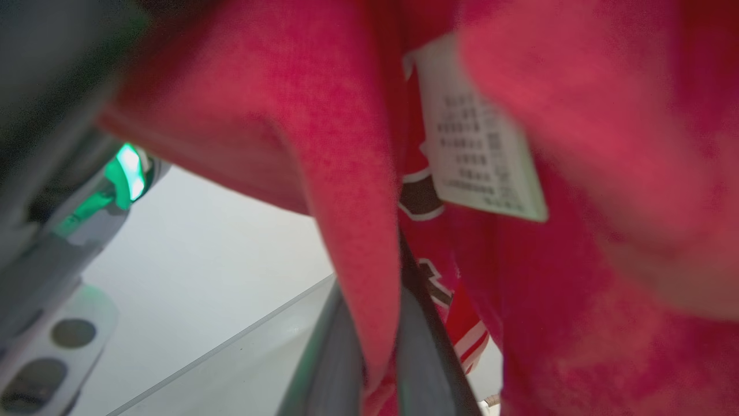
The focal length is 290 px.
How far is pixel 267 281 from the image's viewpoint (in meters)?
0.539

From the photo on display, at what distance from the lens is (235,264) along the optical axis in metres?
0.513
